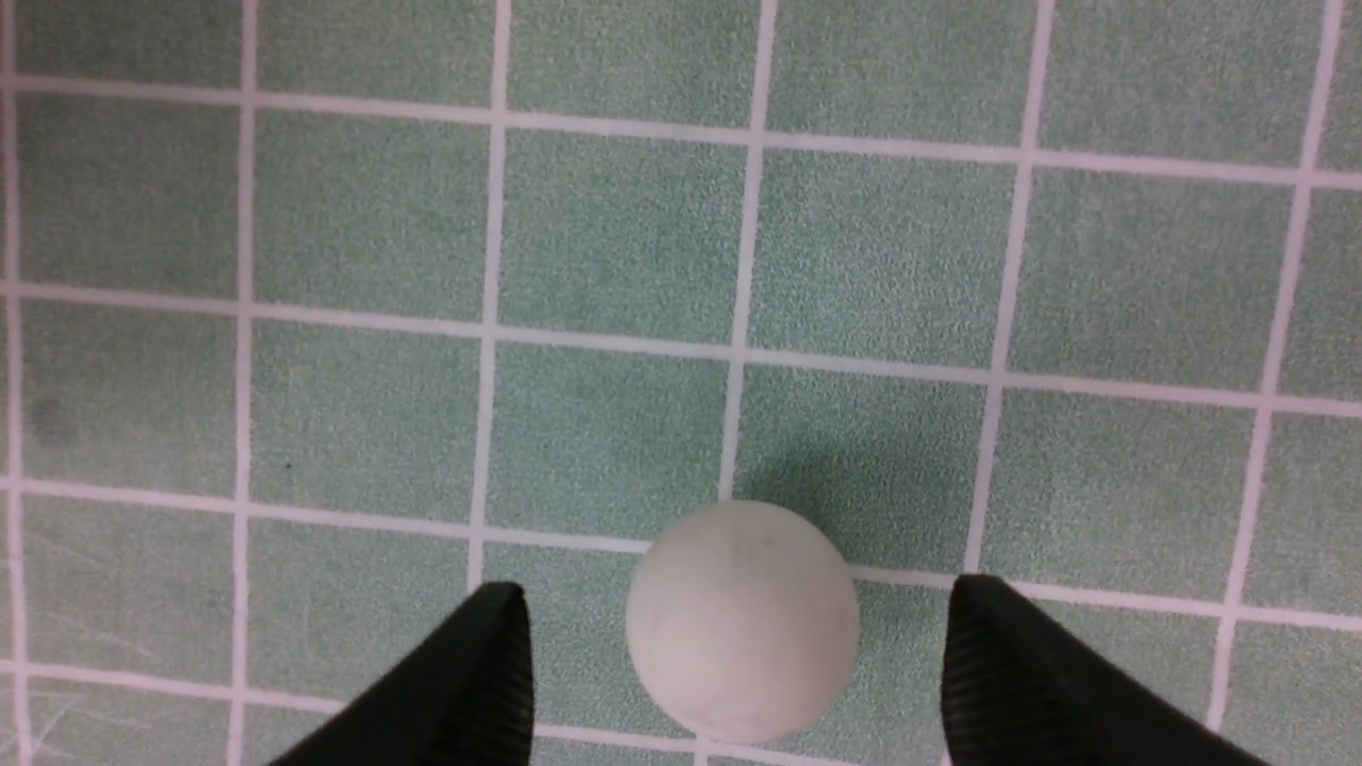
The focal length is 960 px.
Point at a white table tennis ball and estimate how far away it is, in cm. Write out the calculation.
Position in the image: (740, 618)
Opposite edges: (626, 622), (859, 622)
Size in the image = 859 - 626 = 233 px
Physical size ~ 3.8 cm
Distance from the camera = focal length * physical size / size in the image = 960 * 3.8 / 233 = 15.7 cm
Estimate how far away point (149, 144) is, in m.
0.189
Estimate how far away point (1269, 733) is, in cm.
18.9
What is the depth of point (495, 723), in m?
0.101
